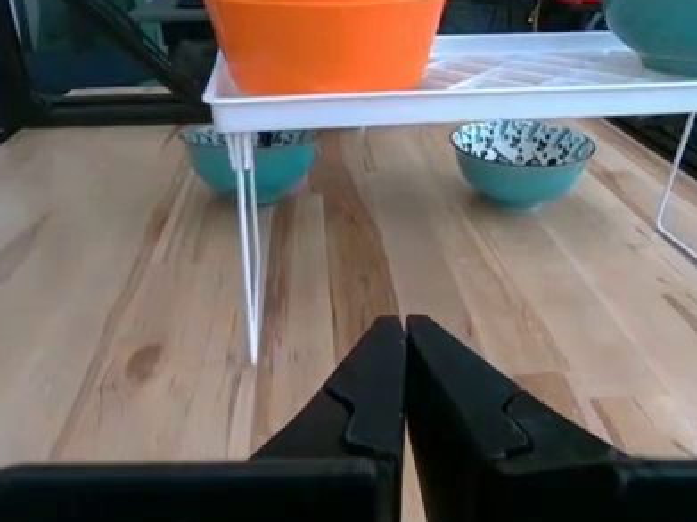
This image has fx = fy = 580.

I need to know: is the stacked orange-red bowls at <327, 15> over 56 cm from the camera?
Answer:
No.
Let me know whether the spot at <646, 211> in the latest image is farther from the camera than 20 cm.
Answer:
Yes.
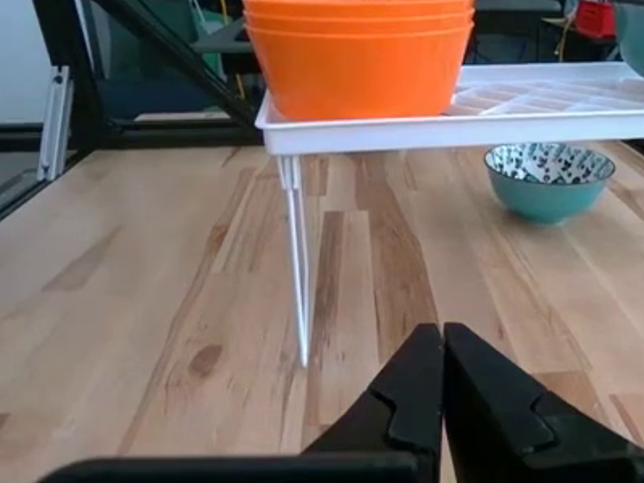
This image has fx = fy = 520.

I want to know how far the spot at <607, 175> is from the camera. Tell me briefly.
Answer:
Around 43.2 cm.
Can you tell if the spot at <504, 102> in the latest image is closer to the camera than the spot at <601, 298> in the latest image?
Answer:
Yes.
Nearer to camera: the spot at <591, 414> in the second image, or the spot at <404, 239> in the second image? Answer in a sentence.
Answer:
The spot at <591, 414> in the second image is closer to the camera.
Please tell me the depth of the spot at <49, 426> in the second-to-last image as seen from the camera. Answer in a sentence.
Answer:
I'd estimate 29.4 cm.
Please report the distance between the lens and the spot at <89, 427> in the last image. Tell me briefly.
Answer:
Looks like 30.3 cm.
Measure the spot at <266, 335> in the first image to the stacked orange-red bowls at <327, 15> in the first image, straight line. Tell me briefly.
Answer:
Just about 19.0 cm.
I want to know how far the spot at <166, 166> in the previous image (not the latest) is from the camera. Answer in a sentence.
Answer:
That's 59.4 cm.
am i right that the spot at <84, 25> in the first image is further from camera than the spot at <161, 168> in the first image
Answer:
Yes.
